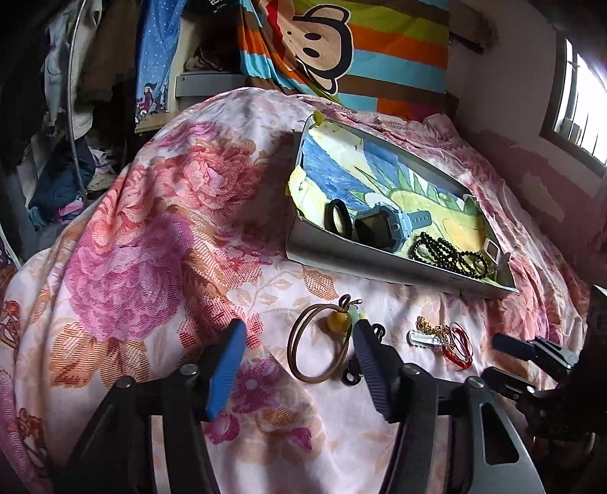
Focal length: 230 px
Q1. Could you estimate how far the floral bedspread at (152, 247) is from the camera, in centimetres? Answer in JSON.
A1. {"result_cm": 16.6}

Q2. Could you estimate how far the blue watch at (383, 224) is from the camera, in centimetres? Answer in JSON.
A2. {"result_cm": 18.6}

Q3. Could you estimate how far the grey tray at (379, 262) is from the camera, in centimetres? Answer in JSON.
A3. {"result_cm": 20.1}

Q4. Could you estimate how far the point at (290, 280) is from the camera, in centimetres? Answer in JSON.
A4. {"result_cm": 17.3}

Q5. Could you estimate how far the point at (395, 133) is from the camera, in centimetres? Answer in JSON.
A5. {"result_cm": 102.6}

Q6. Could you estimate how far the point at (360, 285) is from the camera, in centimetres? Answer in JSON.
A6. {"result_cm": 19.8}

